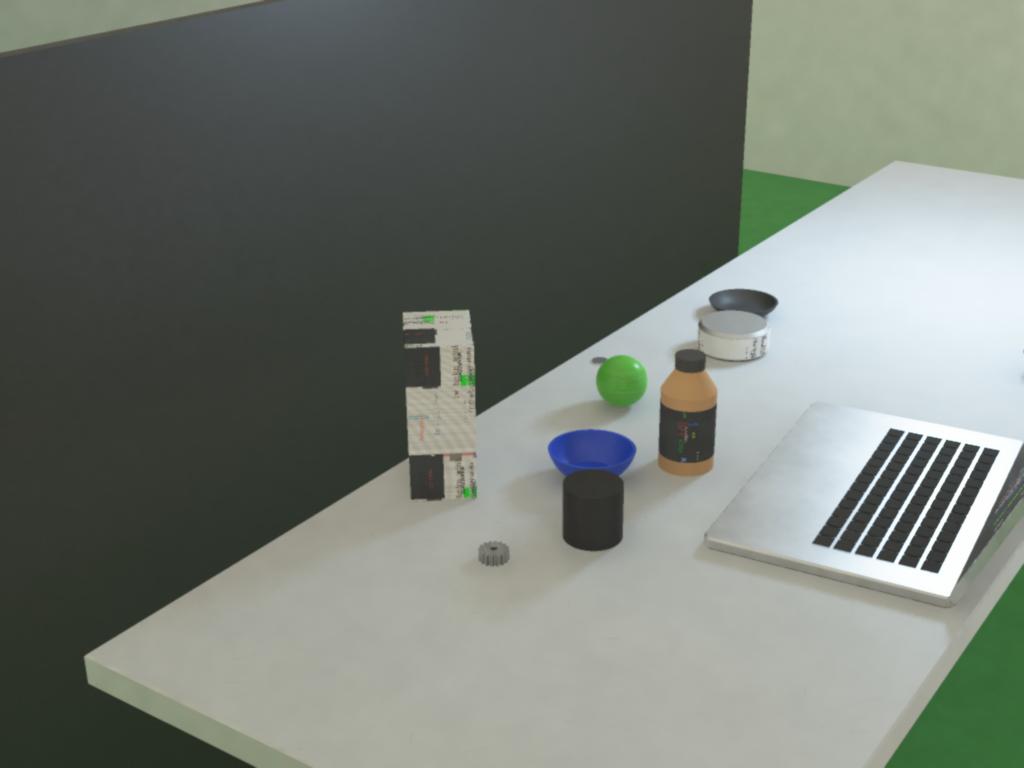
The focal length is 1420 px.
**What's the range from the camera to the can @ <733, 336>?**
1.65 m

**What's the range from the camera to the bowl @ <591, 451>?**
1.44 m

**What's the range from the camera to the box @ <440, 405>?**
1.33 m

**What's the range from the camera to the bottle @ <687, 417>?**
1.38 m

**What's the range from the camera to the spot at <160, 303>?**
1.52 m

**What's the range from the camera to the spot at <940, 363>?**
1.66 m

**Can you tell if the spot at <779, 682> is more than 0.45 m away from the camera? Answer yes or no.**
yes

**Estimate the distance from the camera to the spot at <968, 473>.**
1.38 m

